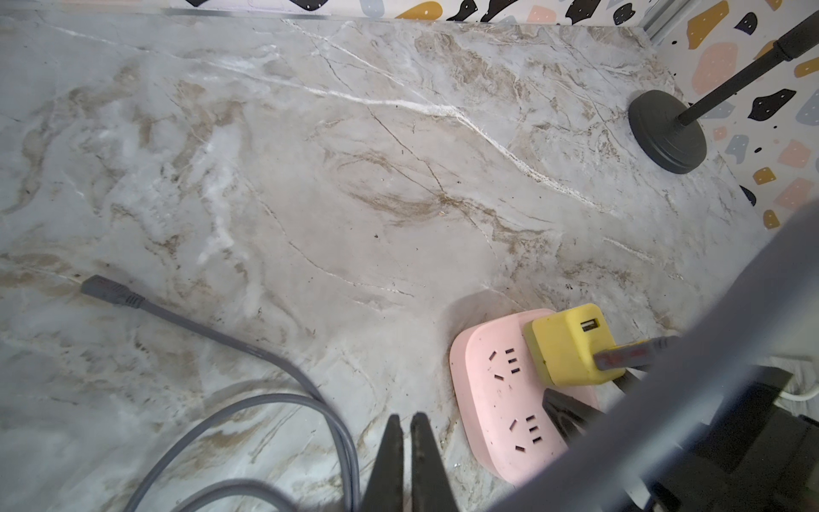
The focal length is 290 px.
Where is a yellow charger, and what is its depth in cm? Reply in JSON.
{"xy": [570, 335], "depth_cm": 16.4}
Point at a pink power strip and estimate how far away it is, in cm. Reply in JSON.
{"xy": [513, 436], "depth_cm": 18.3}
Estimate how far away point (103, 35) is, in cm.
22.0
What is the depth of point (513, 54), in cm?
35.5
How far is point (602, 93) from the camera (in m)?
0.38
